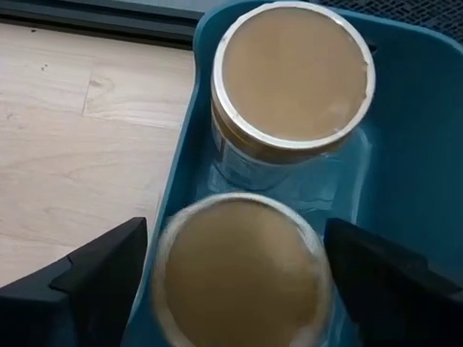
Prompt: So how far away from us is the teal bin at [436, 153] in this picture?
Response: Approximately 16.9 cm.

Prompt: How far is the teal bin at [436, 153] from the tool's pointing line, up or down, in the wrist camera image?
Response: Looks like 0.7 cm up.

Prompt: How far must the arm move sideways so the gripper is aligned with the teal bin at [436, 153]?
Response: Just about 11.5 cm to the right.

